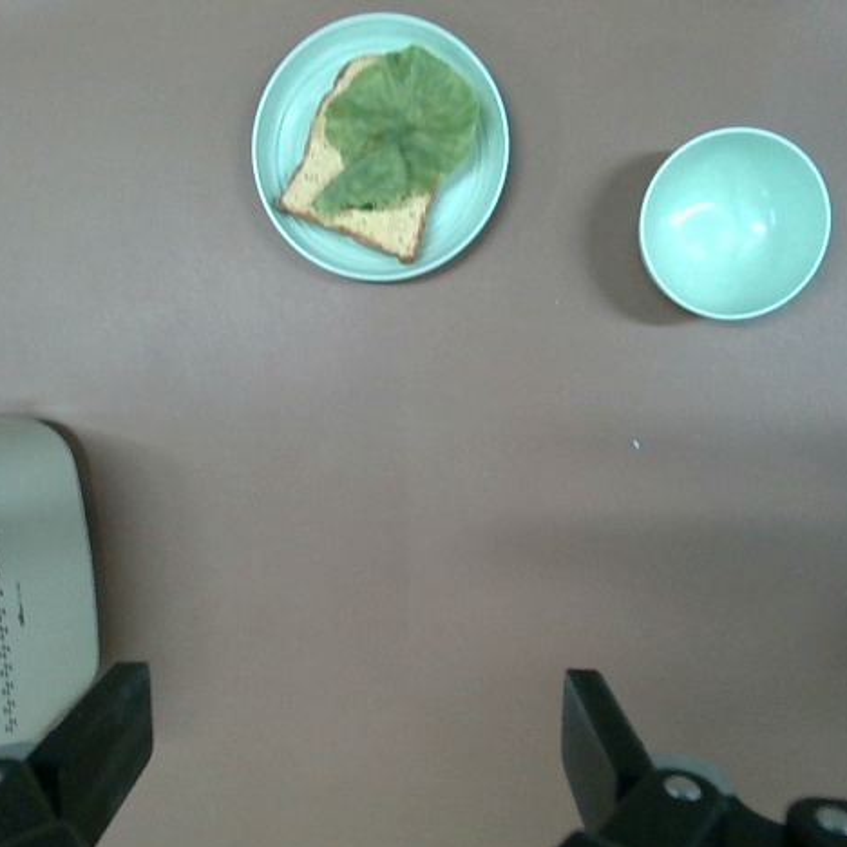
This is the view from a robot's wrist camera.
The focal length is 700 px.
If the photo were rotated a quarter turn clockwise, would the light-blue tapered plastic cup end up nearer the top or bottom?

bottom

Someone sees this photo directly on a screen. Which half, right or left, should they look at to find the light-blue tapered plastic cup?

right

